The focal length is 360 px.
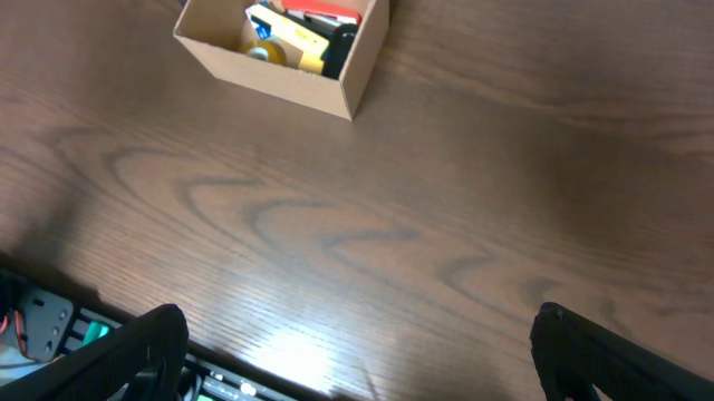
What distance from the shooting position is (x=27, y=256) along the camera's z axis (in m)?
0.450

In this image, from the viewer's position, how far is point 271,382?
0.398 metres

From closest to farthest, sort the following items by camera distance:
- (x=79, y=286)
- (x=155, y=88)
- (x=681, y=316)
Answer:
(x=681, y=316) < (x=79, y=286) < (x=155, y=88)

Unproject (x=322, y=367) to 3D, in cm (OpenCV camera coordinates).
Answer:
(-3.4, 18.5, 39.6)

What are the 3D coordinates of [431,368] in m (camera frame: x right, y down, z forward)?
(0.083, 0.181, 0.386)

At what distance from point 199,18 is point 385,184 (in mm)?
279

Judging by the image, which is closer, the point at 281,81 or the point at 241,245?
the point at 281,81

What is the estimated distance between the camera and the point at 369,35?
1.287 feet

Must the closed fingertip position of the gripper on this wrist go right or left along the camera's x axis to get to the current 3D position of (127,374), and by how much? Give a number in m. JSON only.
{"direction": "left", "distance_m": 0.048}

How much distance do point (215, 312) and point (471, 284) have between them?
0.291m

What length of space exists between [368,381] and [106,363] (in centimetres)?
36.4

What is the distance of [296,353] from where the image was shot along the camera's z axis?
401 millimetres

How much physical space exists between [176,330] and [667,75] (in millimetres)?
553

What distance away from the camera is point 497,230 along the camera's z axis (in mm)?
405

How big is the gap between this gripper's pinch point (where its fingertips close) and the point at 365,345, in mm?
327

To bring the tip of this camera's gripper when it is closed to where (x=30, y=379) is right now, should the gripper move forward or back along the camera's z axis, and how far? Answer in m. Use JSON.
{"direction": "back", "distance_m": 0.033}

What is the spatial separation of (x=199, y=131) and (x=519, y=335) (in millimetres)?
445

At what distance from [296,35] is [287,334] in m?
0.351

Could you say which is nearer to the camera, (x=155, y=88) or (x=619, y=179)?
(x=619, y=179)

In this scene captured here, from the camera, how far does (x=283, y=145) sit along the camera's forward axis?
1.459 feet

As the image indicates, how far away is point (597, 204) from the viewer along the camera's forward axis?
0.399m

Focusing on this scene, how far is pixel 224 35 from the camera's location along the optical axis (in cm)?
45.0

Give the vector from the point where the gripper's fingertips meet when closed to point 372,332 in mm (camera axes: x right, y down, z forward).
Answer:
(20, 112, 303)

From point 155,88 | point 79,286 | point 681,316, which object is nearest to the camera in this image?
point 681,316

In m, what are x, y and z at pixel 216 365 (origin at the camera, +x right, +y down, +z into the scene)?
(-0.148, 0.181, 0.389)

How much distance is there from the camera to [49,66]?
49.6 centimetres
